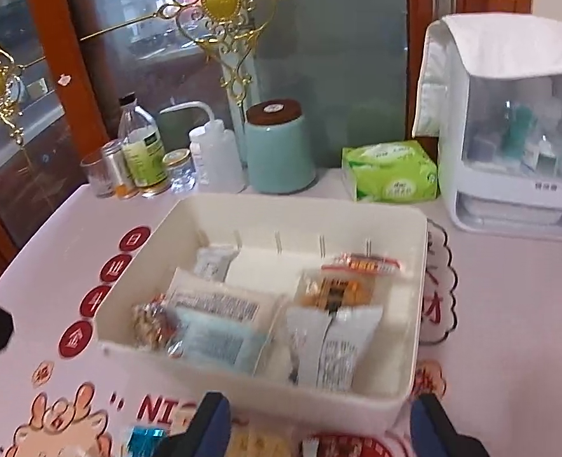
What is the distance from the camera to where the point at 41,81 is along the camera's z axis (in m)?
1.497

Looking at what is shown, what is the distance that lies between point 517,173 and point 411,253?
0.176m

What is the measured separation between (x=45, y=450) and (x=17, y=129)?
849 mm

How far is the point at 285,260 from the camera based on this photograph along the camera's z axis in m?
0.517

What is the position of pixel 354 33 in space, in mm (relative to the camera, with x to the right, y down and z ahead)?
(111, -327, 579)

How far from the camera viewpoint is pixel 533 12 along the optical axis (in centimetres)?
43.8

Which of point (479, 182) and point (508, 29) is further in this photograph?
point (479, 182)

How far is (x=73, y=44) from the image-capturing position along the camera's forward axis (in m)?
0.636

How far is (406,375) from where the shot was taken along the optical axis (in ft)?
0.931

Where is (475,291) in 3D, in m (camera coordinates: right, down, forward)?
(0.238, 0.070, 0.428)

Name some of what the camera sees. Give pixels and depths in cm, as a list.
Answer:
- bin (256,394): 30.4 cm

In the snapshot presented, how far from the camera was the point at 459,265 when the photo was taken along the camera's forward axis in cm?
46.8

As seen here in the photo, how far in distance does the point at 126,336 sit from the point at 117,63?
0.549 metres

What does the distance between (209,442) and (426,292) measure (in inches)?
15.79

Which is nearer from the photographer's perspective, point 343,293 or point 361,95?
point 343,293

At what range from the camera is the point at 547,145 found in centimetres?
40.5

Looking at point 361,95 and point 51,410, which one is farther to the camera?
point 361,95

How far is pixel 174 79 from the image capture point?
0.684 meters
